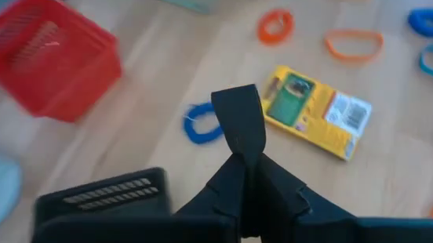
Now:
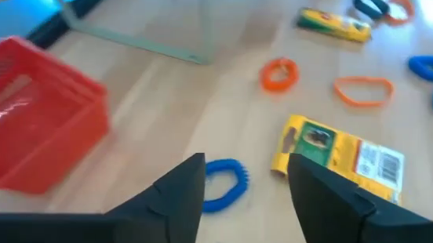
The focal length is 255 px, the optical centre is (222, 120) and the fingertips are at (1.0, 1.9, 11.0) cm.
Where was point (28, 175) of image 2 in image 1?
[62, 107]
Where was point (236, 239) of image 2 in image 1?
[218, 163]
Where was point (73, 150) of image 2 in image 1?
[94, 89]
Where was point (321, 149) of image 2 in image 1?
[298, 98]
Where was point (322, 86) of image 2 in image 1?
[315, 38]
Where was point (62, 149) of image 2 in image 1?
[85, 88]
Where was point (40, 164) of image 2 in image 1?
[70, 99]
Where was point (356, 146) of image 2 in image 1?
[330, 97]
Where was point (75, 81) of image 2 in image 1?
[91, 29]
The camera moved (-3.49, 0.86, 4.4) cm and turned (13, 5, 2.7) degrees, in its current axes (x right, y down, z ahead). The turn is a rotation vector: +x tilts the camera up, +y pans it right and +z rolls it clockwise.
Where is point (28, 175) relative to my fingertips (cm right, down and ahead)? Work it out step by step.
Same point in image 1: (62, 107)
Lens distortion: small
Corrected for the turn = (62, 107) rotated by (-13, -5, -2.7) degrees = (27, 175)
Parallax in x = 27 - 28 = -1 px, too small to triangulate
Estimated depth ~ 19.6 cm
Right of the camera ~ -15.1 cm
Down from the camera ~ 4.2 cm
From the fingertips = (right, down, depth) - fingertips = (-15.1, 4.2, 19.6) - (1.0, 1.9, 11.0) = (-16.1, 2.3, 8.6) cm
Between the fingers? no
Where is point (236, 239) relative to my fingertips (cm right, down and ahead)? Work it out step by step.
Same point in image 1: (218, 163)
Lens distortion: small
Corrected for the turn = (218, 163) rotated by (-13, -5, -2.7) degrees = (198, 227)
Parallax in x = 198 - 236 = -38 px
Pixels from centre = 198 - 222 = -24 px
Depth = (focal length * move right - pixels from centre * move ahead) / parallax = (255 * (-3.49) - (-24) * 4.4) / (-38) = (-889.95 - (-105.6)) / (-38) = -784.35 / (-38) = 20.6 cm
Right of the camera = (x - centre x) * depth / focal length = (236 - 222) * 20.6 / 255 = 1.1 cm
Down from the camera = (y - centre y) * depth / focal length = (239 - 120) * 20.6 / 255 = 9.6 cm
From the fingertips = (right, down, depth) - fingertips = (1.1, 9.6, 20.6) - (1.0, 1.9, 11.0) = (0.1, 7.7, 9.6) cm
Between the fingers? no
